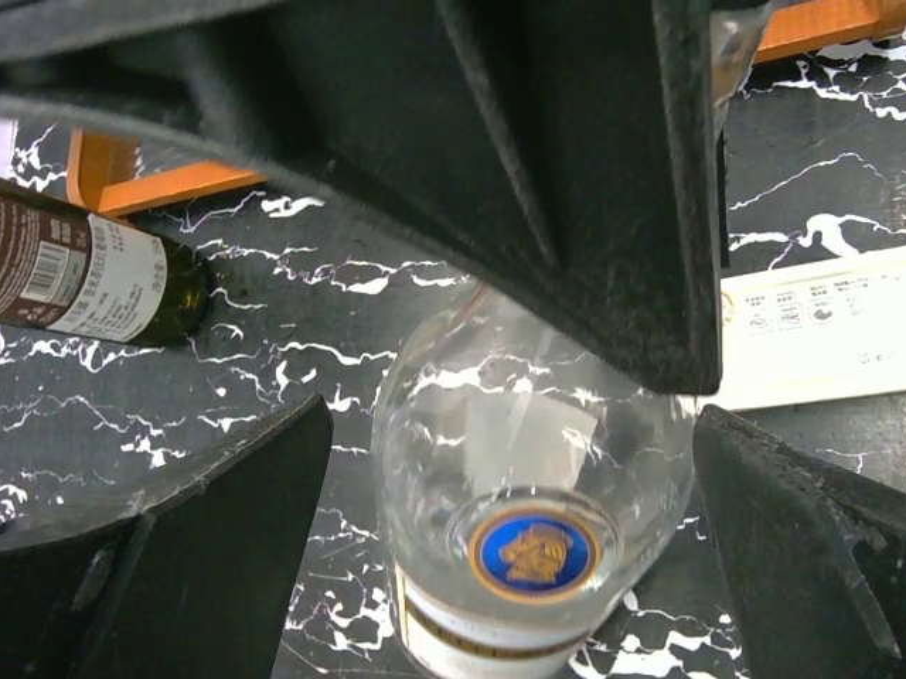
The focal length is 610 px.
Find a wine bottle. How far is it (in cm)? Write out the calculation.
Location: (38, 265)
Edge pixels: (36, 328), (76, 205)
Span in pixels = sqrt((76 - 36)^2 + (328 - 205)^2) = 129 px
Physical span ≈ 6.7 cm
Distance = focal length * physical span / span in pixels = 610 * 6.7 / 129 = 31.7 cm
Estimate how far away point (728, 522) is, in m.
0.125
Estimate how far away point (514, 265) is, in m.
0.095
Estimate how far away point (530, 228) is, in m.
0.090
